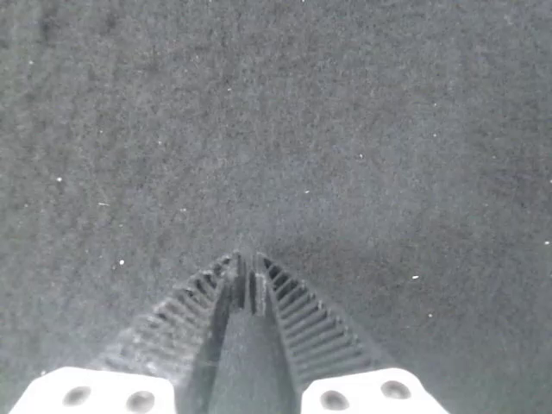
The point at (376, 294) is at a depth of 15 centimetres.
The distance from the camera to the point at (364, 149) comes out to 16 centimetres.
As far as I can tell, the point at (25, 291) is 16 centimetres from the camera.
